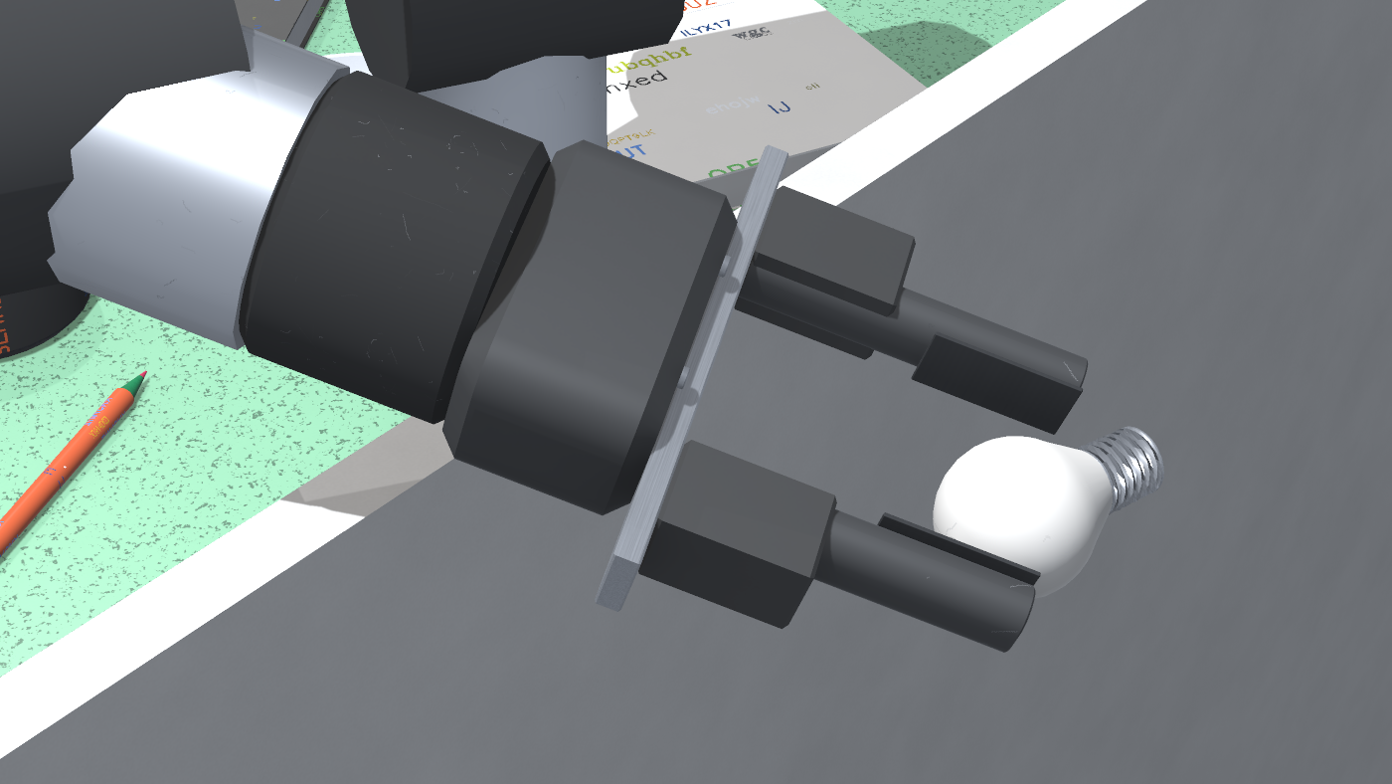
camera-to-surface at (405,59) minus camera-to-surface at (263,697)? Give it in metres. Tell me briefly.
By about 0.221m.
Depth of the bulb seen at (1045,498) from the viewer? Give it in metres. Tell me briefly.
It's about 0.517m away.
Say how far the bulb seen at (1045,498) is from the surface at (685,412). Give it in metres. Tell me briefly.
0.080m or so.
